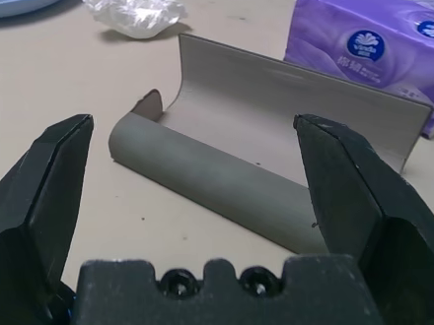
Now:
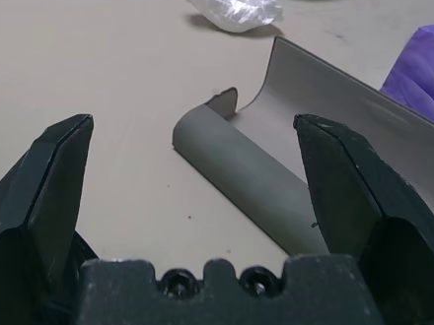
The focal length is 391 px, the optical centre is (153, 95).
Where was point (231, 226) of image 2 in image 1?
[181, 215]
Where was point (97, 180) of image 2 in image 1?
hidden
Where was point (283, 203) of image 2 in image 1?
[220, 180]
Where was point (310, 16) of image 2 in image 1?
[212, 6]
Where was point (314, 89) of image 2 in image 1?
[224, 71]
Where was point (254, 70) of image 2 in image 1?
[172, 68]
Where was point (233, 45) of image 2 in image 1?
[148, 51]
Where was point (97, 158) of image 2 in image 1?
hidden
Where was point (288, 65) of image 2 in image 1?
[197, 56]
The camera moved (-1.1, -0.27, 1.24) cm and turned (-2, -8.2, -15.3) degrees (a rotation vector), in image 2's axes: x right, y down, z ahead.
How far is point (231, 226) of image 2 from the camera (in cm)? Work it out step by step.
Match in image 1: (181, 215)
Lens distortion: small
With the camera's turn undone = (181, 215) rotated by (2, 8.2, 15.3) degrees = (206, 213)
Shift in x = 206 - 231 = -25 px
Pixels from centre = 206 - 153 = 53 px
Depth = (focal length × move right - pixels from centre × move ahead) / shift = (391 × (-1.1) - 53 × 1.24) / (-25) = (-430.1 - 65.72) / (-25) = -495.82 / (-25) = 19.8 cm
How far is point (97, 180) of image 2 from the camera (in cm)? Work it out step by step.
Match in image 1: hidden, so can't triangulate
Depth ≈ 20.6 cm
